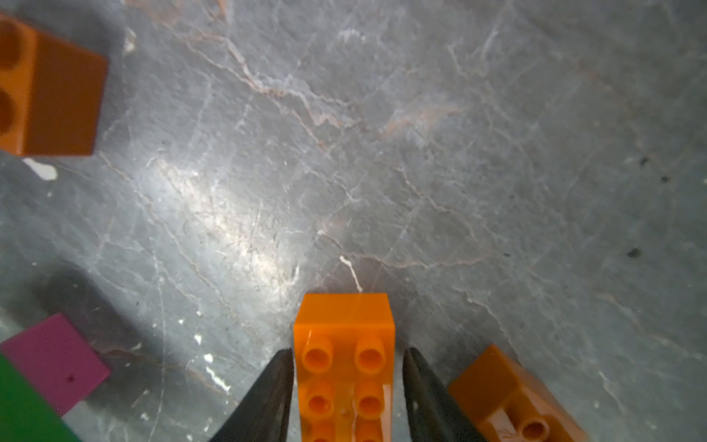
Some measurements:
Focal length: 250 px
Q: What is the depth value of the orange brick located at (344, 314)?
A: The orange brick located at (344, 314) sits about 0.082 meters away.
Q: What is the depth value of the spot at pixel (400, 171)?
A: The spot at pixel (400, 171) sits about 0.085 meters away.
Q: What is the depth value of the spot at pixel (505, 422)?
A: The spot at pixel (505, 422) sits about 0.083 meters away.
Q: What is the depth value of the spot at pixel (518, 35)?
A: The spot at pixel (518, 35) sits about 0.075 meters away.
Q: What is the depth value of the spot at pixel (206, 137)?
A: The spot at pixel (206, 137) sits about 0.084 meters away.
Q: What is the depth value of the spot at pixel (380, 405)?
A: The spot at pixel (380, 405) sits about 0.081 meters away.
